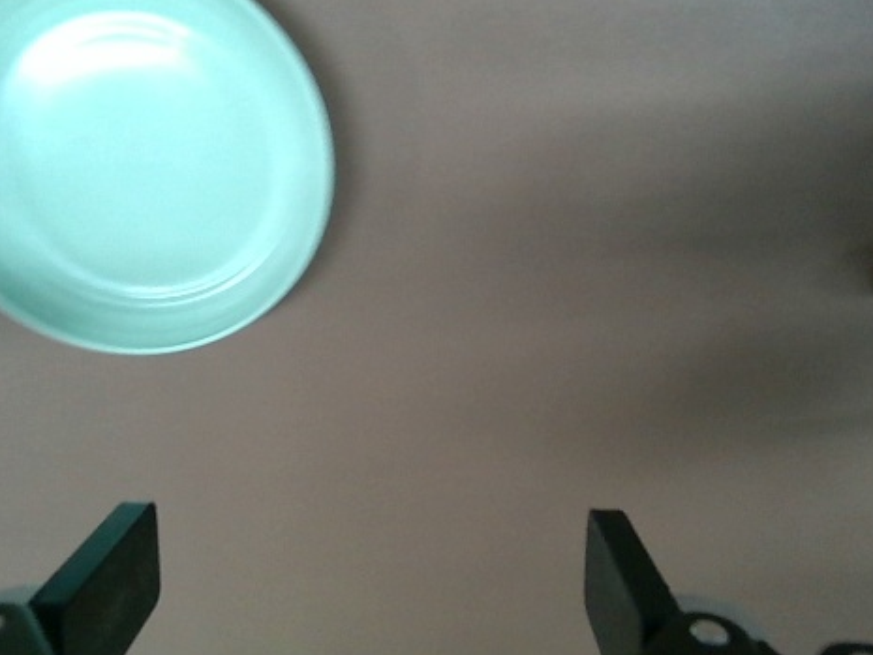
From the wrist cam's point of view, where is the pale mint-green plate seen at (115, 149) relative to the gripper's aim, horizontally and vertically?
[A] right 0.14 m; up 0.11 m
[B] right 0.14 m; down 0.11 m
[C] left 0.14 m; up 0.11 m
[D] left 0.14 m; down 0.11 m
C
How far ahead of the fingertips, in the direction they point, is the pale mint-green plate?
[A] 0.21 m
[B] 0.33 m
A
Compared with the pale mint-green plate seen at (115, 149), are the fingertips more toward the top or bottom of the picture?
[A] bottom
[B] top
A
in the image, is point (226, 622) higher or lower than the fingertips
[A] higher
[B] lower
B
